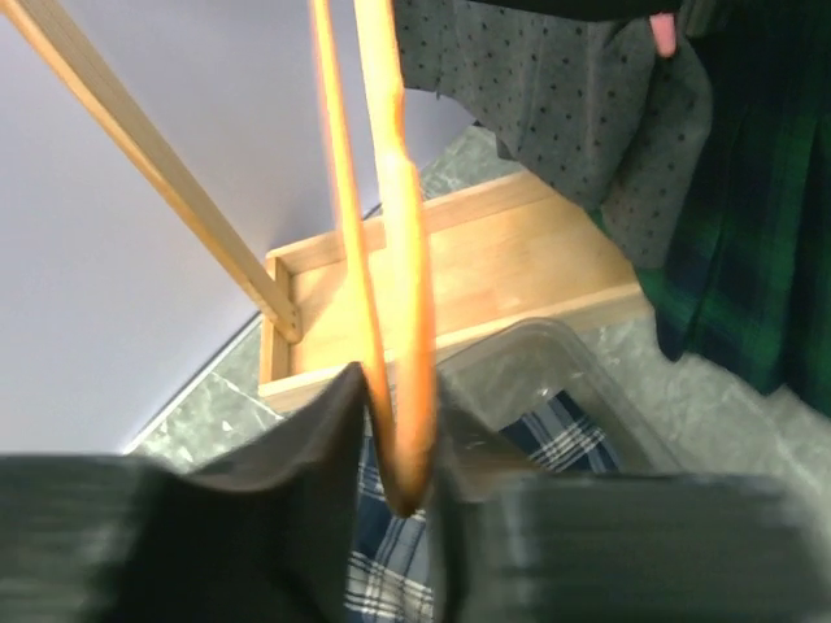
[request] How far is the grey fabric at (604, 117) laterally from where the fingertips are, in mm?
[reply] right 125mm
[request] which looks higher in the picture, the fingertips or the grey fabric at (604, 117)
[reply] the grey fabric at (604, 117)
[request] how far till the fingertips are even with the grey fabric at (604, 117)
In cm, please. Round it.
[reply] 22cm
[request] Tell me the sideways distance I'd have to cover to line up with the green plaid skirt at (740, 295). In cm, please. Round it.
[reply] right 27cm
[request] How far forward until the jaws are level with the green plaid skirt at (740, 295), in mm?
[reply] 199mm
